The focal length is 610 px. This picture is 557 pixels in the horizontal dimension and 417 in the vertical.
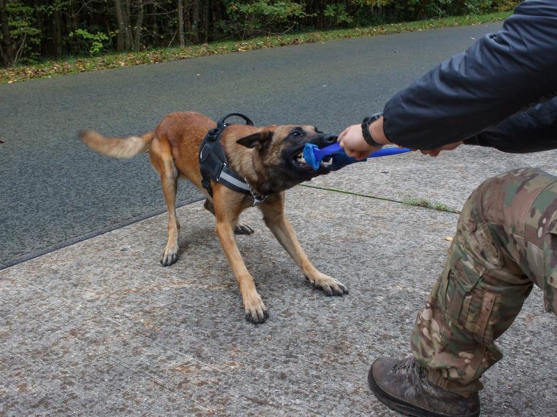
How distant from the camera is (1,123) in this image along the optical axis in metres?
7.23

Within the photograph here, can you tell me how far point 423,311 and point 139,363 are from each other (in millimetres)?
1280

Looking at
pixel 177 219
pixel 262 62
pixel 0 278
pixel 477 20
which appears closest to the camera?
pixel 0 278

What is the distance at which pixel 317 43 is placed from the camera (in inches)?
600

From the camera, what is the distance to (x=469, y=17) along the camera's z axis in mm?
24216

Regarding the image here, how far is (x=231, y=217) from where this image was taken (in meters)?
3.53

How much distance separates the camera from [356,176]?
17.0 feet

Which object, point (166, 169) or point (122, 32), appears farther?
point (122, 32)

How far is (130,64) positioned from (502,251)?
35.6ft

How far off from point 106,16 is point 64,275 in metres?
15.6

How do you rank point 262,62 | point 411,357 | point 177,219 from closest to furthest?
point 411,357 → point 177,219 → point 262,62

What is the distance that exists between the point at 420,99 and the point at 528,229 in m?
0.49

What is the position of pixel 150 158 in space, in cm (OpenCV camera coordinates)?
(-95, -38, 453)

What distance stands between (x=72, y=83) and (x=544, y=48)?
9.32 meters

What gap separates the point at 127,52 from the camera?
1533 centimetres

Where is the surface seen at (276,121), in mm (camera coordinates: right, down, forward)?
(-29, -1012, 7105)

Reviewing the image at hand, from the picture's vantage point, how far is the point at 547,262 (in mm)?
1706

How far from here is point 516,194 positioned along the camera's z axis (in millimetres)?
1853

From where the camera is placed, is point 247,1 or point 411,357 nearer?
point 411,357

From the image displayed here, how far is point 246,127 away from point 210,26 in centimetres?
1645

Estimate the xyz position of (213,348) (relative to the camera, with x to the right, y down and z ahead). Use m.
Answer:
(-0.30, 0.65, 2.82)

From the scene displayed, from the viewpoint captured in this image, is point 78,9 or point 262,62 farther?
point 78,9

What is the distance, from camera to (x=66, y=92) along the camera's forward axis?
903 centimetres
